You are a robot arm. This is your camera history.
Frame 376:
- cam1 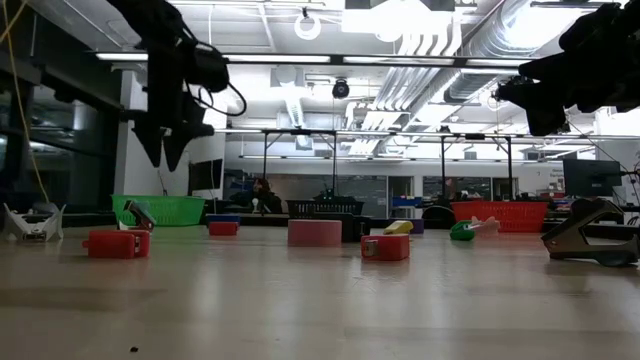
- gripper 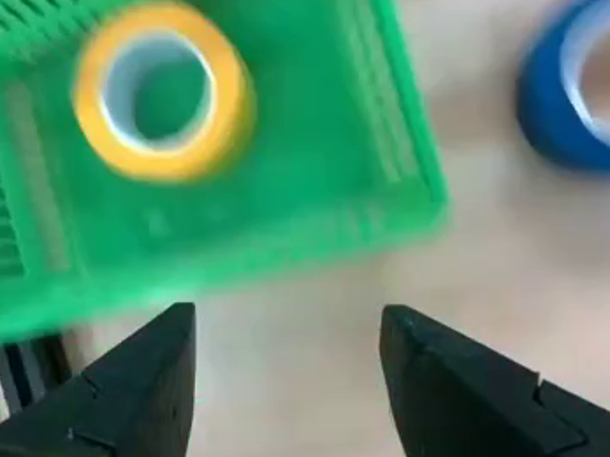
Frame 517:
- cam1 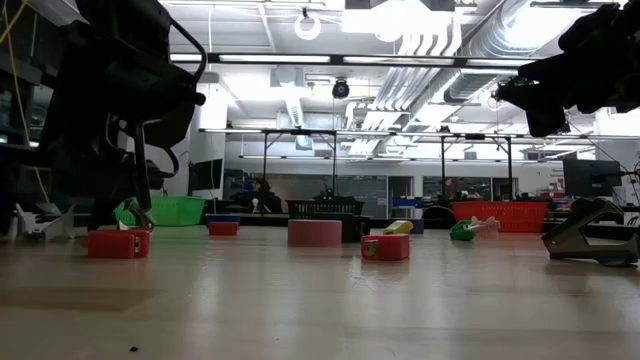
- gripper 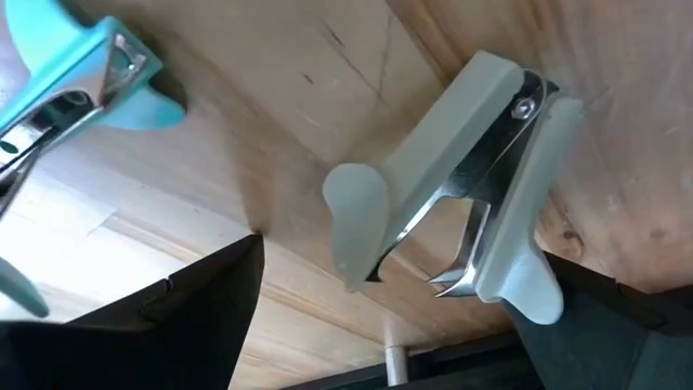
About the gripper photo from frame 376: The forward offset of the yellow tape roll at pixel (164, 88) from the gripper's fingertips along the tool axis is 12.9 cm.
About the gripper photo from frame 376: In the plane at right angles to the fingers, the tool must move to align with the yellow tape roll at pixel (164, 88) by 3.9 cm to the left and 3.6 cm up.
